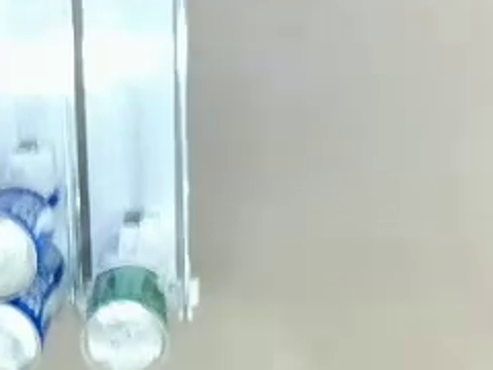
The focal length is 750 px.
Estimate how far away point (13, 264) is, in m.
0.421
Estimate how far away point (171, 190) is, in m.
0.546
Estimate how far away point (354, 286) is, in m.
0.568
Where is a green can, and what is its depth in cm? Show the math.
Position in the image: (126, 336)
Edges: (87, 321), (167, 321)
Size in pixels = 167 − 87 = 80 px
Physical size ≈ 4.6 cm
Depth = focal length × physical size ÷ size in pixels = 750 × 4.6 ÷ 80 = 43.1 cm
